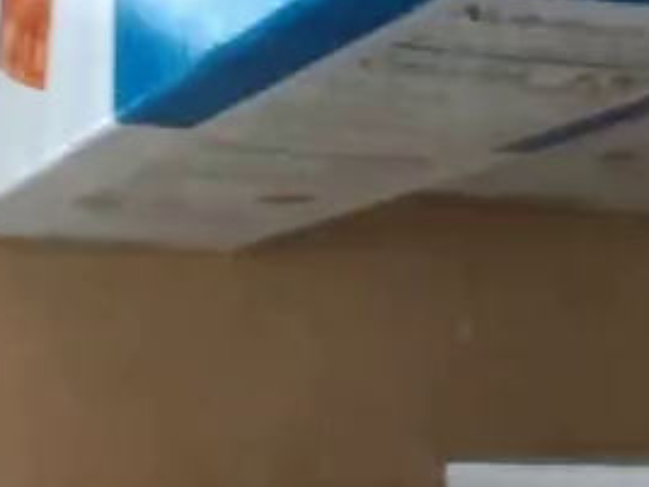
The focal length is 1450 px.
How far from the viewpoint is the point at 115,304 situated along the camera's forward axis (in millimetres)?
339

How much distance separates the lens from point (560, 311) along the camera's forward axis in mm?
392

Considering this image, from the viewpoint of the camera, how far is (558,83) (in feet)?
0.606

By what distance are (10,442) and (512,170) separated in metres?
0.130

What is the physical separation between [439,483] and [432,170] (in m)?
0.145

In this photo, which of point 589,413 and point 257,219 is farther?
point 589,413

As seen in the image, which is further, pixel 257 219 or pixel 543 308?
pixel 543 308

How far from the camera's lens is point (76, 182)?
0.254 m

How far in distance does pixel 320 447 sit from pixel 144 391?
0.047 metres

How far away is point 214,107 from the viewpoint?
0.195 metres

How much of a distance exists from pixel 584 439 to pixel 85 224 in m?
0.156

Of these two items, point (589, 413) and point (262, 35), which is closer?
point (262, 35)

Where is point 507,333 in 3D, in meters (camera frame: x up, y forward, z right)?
(-0.023, 0.384, 0.047)

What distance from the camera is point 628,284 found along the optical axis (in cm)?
40.3

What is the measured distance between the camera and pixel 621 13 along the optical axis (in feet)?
0.500

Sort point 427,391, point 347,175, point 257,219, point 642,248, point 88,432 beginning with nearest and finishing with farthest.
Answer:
1. point 347,175
2. point 257,219
3. point 88,432
4. point 427,391
5. point 642,248

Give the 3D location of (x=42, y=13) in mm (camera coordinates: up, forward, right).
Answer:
(38, 240, -47)

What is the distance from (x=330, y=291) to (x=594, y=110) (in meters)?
0.169

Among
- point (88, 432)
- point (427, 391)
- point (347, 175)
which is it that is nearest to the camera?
point (347, 175)

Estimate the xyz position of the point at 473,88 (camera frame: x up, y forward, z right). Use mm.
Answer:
(20, 185, 19)

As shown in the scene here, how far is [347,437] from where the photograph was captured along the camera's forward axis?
360mm

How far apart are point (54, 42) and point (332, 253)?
0.470 feet

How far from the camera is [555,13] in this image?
0.153m
